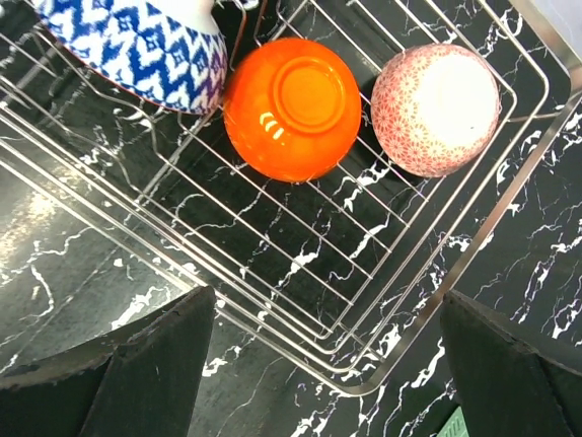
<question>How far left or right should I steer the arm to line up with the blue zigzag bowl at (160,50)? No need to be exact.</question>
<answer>Left 0.09 meters.</answer>
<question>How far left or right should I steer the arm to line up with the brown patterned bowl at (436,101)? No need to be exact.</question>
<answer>Right 0.09 meters.</answer>
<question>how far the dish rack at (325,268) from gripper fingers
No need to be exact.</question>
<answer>0.23 meters.</answer>
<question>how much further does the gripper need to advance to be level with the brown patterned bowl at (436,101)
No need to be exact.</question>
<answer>0.20 meters.</answer>
